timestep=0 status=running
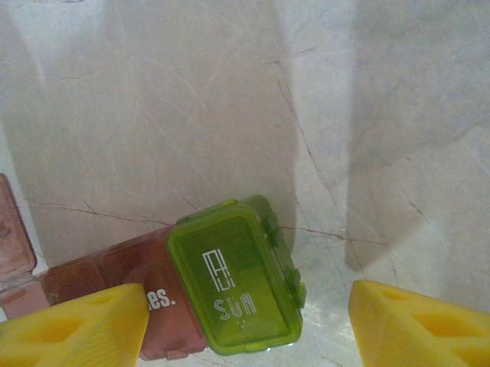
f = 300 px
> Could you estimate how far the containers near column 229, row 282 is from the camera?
81 millimetres
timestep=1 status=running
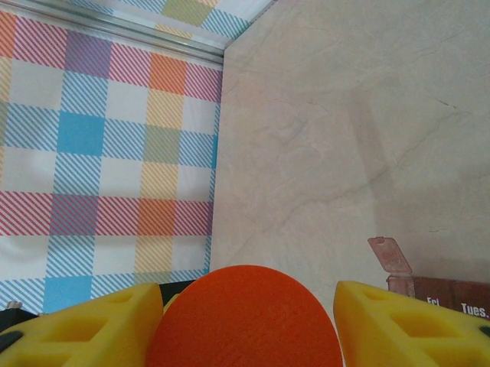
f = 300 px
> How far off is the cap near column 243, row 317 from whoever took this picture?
82 millimetres
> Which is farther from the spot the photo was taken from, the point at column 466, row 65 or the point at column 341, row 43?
the point at column 341, row 43
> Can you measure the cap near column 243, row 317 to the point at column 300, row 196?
365 millimetres
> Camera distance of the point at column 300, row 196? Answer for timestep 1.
437 millimetres
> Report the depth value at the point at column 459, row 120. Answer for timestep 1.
255 millimetres
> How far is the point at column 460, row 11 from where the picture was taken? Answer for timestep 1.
261 millimetres
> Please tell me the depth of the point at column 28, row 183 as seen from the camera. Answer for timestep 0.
131 millimetres
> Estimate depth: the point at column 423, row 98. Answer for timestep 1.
284 millimetres
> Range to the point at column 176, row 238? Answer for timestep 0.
83 millimetres
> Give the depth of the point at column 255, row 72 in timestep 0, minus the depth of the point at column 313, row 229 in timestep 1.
-312 millimetres
